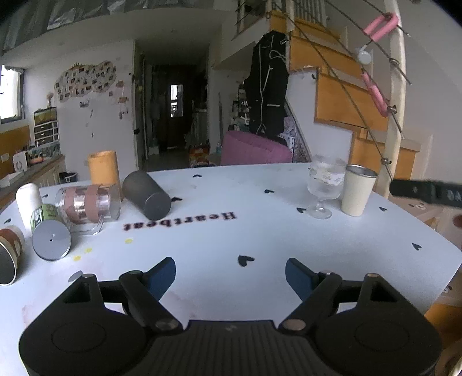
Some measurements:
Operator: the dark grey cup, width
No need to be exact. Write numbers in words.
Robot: six centimetres
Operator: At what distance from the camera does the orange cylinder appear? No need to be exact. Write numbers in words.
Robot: thirty-nine centimetres
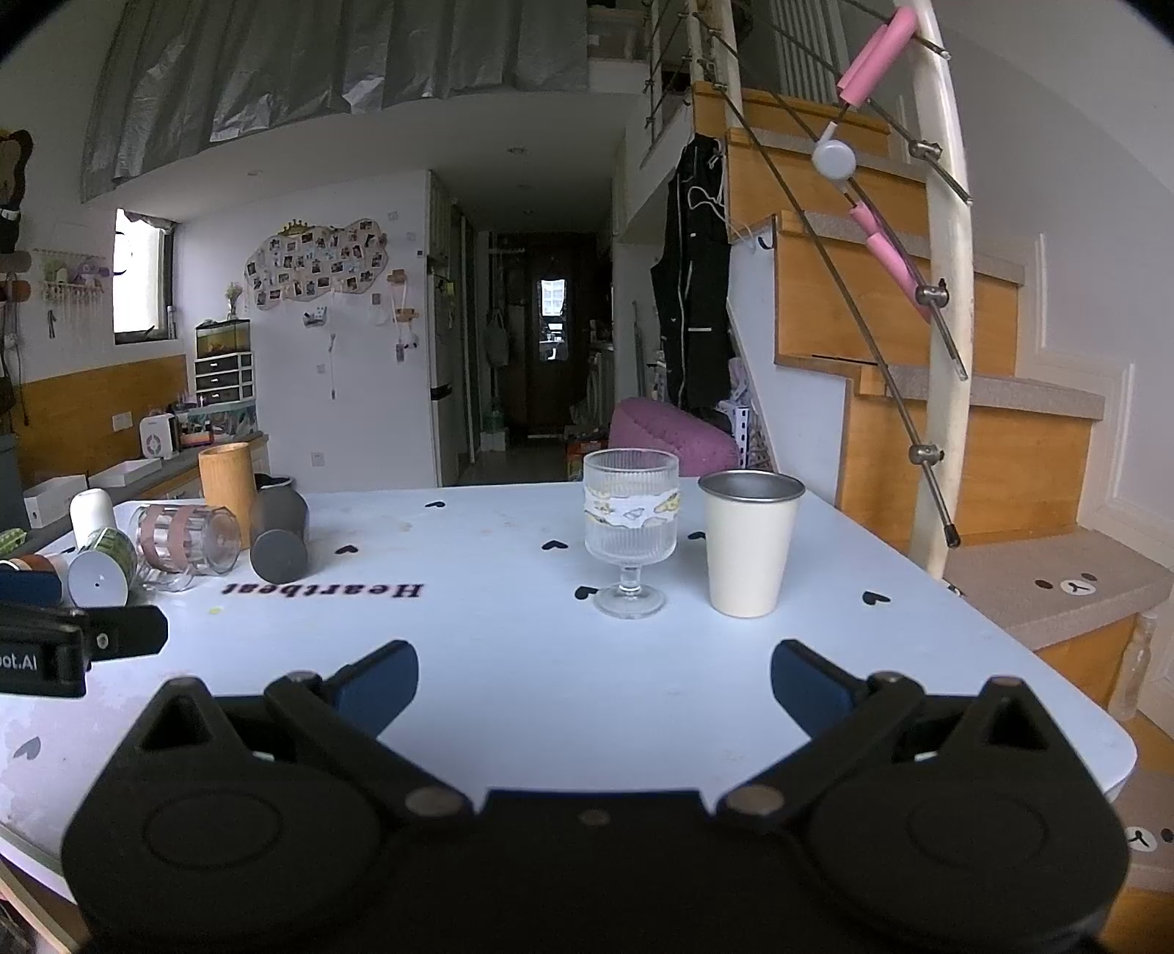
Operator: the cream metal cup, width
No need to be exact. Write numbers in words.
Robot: six centimetres
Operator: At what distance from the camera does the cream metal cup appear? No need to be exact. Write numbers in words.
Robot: thirty-eight centimetres
